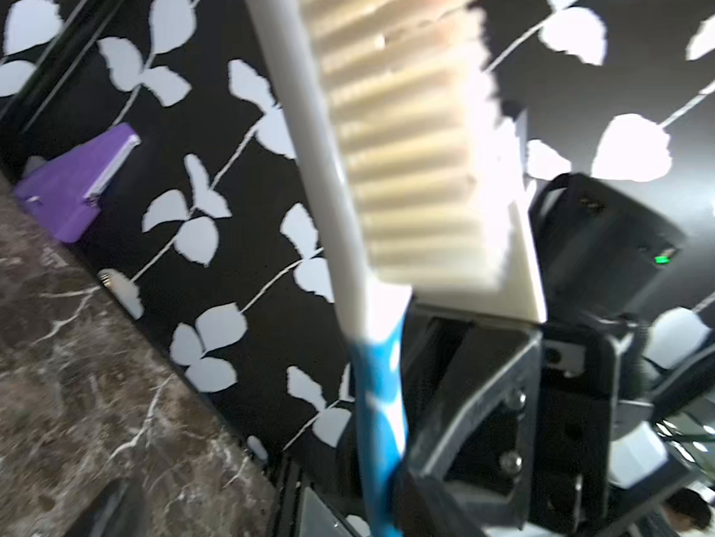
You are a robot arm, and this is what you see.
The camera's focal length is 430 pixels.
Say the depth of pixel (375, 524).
Somewhere near 10.5 centimeters.
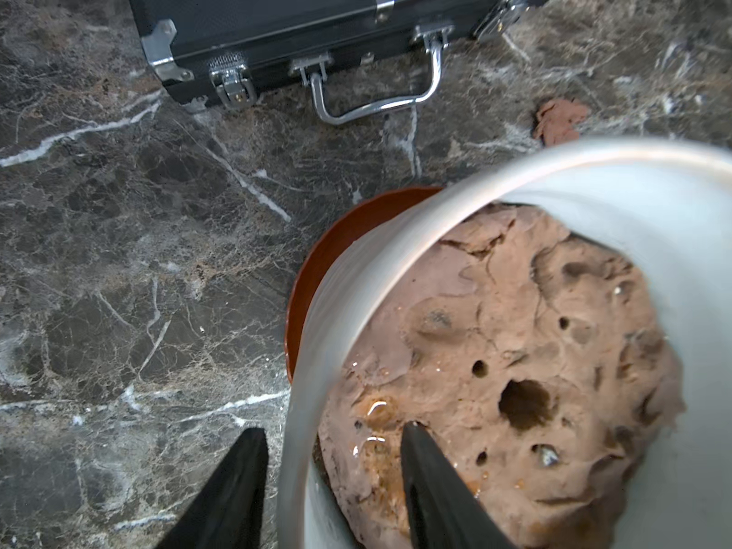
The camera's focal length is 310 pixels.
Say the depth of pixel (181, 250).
Somewhere near 22.8 centimeters.
